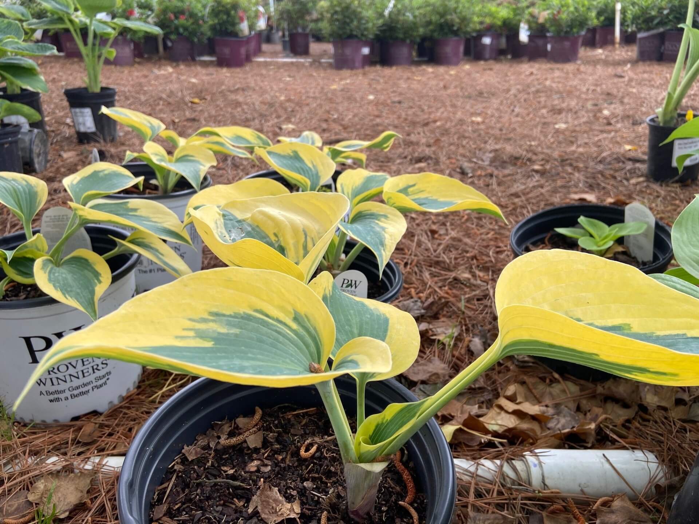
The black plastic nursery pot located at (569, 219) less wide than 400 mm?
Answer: Yes
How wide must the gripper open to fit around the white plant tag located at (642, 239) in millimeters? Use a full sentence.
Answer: A gripper closing on the white plant tag located at (642, 239) needs an opening of about 43 mm.
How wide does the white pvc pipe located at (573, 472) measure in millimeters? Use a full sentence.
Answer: The true width of the white pvc pipe located at (573, 472) is 48 mm.
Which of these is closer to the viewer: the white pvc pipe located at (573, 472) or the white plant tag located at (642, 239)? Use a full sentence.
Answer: Between the white plant tag located at (642, 239) and the white pvc pipe located at (573, 472), the nearer to the camera turns out to be the white pvc pipe.
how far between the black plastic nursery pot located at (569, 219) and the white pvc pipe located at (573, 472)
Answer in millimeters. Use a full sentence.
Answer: The segment joining the black plastic nursery pot located at (569, 219) and the white pvc pipe located at (573, 472) has a length of 443 mm.
